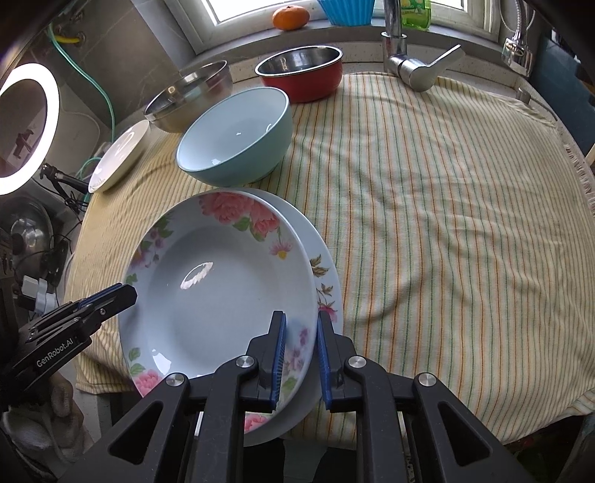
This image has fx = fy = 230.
Query: Which is the more distant of the light blue bowl at <234, 137> and the deep floral plate at <219, 293>?
Result: light blue bowl
Query: How far from the red bowl at <301, 72> is the light blue bowl at <234, 137>? Report lengths in centimetres. A rough figure will do. Just the number.
Result: 10
Query: The red bowl at <301, 72> or the white plate at <119, 156>, which one's closer?
Result: red bowl
Query: I need the actual distance from the striped cloth at <446, 223> to the large steel bowl at <186, 96>, not the on-screen one. Report lengths in centimetres. A rough figure will do. Just the number.
Result: 31
